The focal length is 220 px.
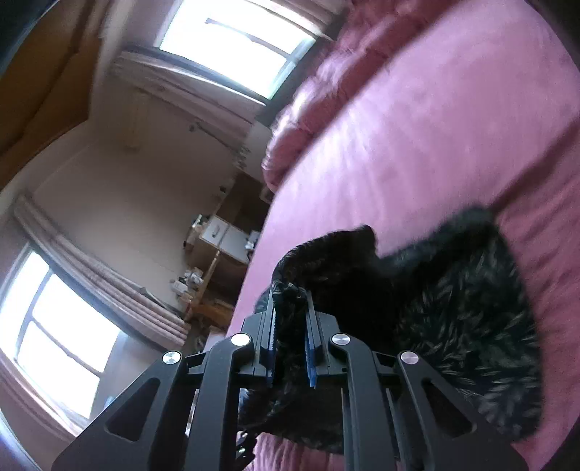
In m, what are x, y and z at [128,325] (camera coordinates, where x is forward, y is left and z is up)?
(1.252, 1.200, -0.614)

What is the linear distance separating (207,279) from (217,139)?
4.433 ft

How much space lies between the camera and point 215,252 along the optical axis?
168.0 centimetres

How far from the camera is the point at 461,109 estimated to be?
20.6 centimetres

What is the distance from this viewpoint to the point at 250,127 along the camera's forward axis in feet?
5.94

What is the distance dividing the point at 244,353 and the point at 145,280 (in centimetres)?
188.3

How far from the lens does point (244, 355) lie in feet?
0.23

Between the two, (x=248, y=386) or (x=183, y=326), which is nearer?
(x=248, y=386)

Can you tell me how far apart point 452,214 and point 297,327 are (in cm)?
18.2

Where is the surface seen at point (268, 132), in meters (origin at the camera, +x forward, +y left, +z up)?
(1.770, 0.192, 0.950)

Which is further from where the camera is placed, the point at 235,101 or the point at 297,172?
the point at 235,101

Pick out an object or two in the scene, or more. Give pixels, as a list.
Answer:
- pants (452, 308)

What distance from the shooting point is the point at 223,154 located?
2.05m

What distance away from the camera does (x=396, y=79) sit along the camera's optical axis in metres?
0.48

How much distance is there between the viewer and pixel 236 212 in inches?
81.36

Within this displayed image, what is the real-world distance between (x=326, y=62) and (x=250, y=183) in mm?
1408

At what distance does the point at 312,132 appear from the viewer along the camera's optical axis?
1.01 metres

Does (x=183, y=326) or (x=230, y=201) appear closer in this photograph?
(x=183, y=326)
